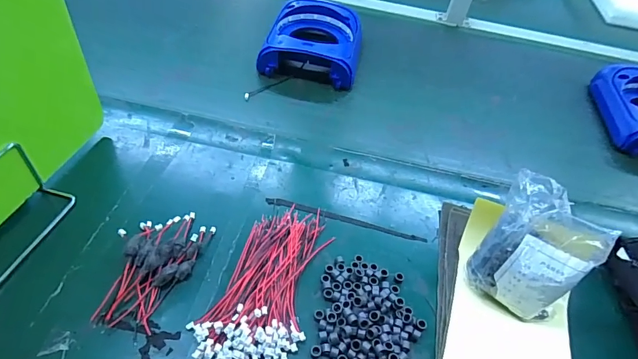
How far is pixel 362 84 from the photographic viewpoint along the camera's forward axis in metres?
0.691

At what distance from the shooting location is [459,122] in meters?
0.645

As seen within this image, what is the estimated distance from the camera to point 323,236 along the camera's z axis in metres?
0.450

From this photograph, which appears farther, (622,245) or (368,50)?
(368,50)

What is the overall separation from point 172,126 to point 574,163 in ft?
2.026

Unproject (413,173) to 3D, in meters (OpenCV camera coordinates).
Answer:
(0.133, -0.009, 0.546)

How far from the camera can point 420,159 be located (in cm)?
57.1

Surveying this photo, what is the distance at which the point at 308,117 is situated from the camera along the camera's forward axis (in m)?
0.608

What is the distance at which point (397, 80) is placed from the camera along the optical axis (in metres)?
0.715

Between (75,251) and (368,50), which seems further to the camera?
(368,50)

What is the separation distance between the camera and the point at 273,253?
41.9 cm

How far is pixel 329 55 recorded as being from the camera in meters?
0.643

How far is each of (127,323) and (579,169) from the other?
651 millimetres

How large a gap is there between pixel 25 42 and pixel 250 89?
298mm

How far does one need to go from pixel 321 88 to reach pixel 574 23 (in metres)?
0.902

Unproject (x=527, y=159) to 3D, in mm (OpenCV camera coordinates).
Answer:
(325, -31, 611)

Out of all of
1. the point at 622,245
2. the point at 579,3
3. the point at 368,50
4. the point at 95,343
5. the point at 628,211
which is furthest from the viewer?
the point at 579,3

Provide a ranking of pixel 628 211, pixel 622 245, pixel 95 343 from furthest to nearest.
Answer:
1. pixel 628 211
2. pixel 622 245
3. pixel 95 343

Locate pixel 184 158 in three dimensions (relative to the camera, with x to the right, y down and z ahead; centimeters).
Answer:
(-17.9, -2.8, 51.2)

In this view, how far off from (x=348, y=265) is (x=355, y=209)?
0.273 feet

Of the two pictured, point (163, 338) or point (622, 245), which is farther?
point (622, 245)

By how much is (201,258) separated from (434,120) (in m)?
0.430

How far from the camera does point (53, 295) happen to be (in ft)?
1.205
